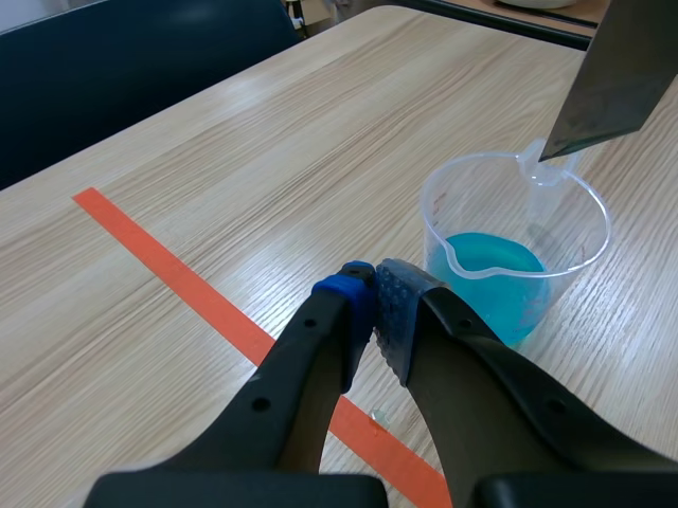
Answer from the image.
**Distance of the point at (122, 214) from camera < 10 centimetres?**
no

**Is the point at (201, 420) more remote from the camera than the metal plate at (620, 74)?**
yes

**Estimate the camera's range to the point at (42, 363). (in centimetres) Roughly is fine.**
approx. 26 centimetres

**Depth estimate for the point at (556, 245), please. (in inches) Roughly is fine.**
approx. 10 inches

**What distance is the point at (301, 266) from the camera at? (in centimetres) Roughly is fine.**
approx. 31 centimetres

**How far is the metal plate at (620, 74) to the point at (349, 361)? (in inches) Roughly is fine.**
approx. 5 inches

